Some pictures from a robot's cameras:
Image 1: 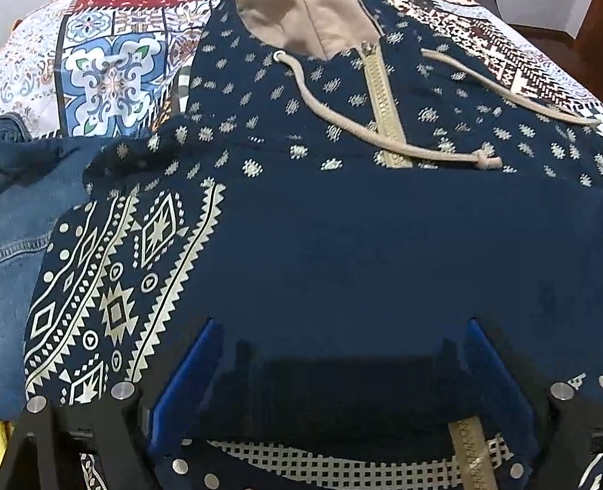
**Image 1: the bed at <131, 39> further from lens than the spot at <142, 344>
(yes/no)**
yes

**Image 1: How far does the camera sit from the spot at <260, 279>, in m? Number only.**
0.157

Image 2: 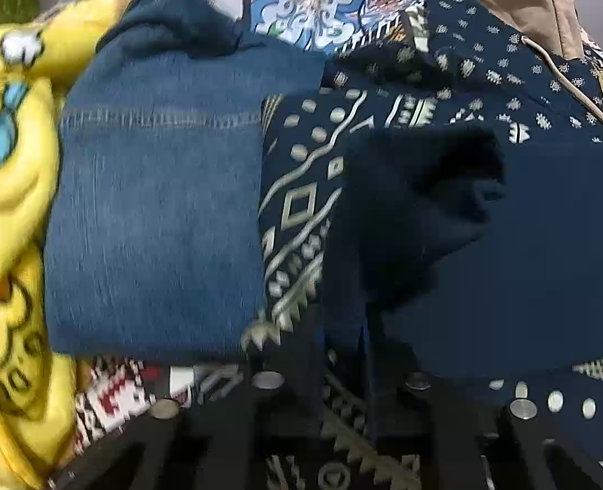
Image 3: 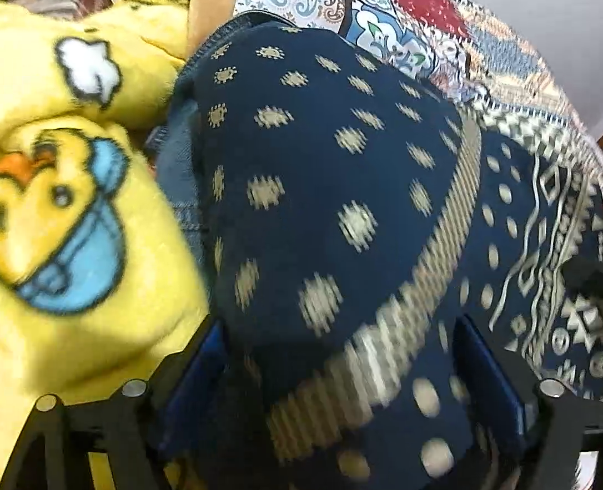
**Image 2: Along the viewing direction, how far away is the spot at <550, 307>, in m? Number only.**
0.109

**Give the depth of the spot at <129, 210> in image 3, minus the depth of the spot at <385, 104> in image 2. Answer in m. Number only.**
-0.057

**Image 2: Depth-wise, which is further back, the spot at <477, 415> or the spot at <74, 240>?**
spot at <74, 240>

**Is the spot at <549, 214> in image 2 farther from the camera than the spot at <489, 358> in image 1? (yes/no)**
yes

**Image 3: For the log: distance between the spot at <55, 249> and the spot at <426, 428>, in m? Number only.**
0.124

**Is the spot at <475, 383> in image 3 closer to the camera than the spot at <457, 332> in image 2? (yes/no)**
yes

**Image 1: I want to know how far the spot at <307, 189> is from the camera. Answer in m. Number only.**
0.173

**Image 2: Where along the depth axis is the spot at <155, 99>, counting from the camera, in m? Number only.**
0.189

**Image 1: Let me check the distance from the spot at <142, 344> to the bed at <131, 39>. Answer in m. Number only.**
0.330

